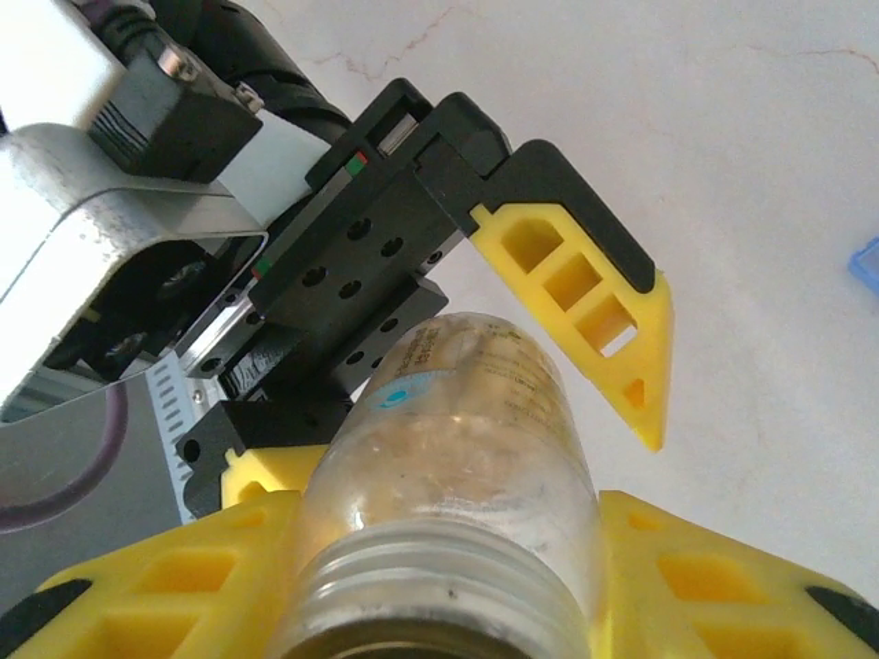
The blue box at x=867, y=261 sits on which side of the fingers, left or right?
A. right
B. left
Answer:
A
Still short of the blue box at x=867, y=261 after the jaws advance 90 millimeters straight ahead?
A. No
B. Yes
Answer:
B
